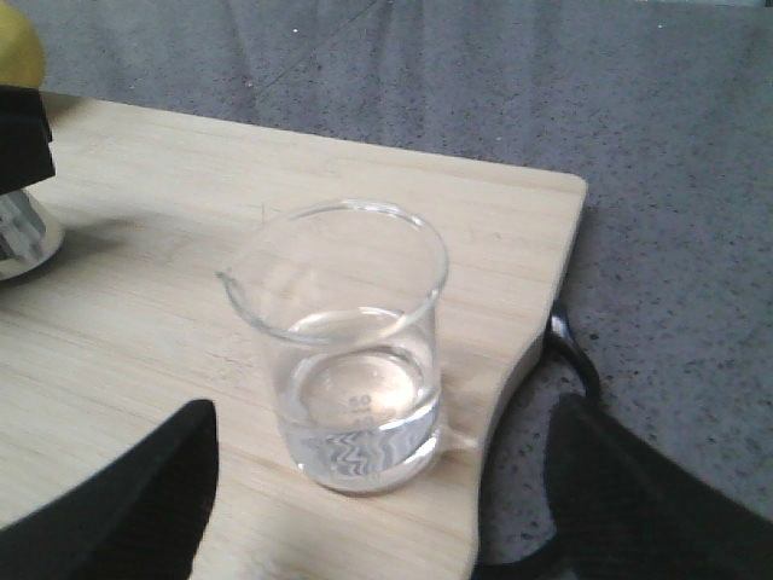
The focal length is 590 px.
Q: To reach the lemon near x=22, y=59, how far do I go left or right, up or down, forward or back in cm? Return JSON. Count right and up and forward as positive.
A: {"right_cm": -19.1, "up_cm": 6.8, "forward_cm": 23.7}
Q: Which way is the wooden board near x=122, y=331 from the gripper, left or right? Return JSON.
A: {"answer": "left"}
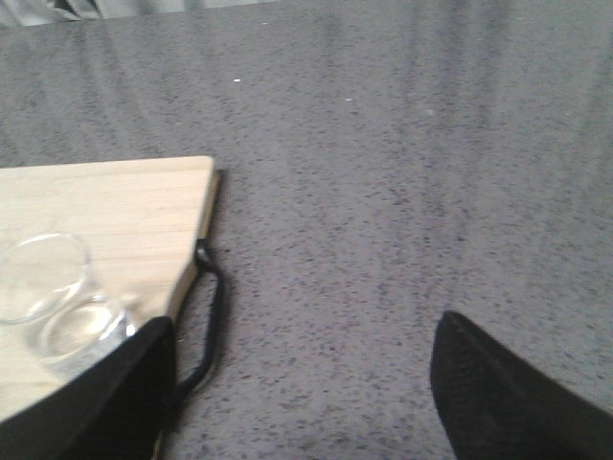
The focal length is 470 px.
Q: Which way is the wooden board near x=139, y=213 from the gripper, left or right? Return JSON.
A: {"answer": "left"}
